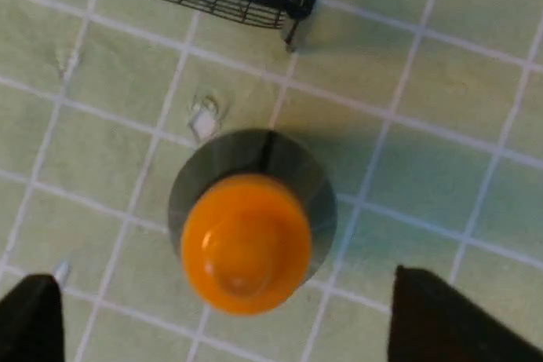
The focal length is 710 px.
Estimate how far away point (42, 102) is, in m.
0.33
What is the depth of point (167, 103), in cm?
32.4
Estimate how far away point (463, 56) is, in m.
0.32
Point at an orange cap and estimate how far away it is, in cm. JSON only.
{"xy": [245, 243], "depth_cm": 18.7}
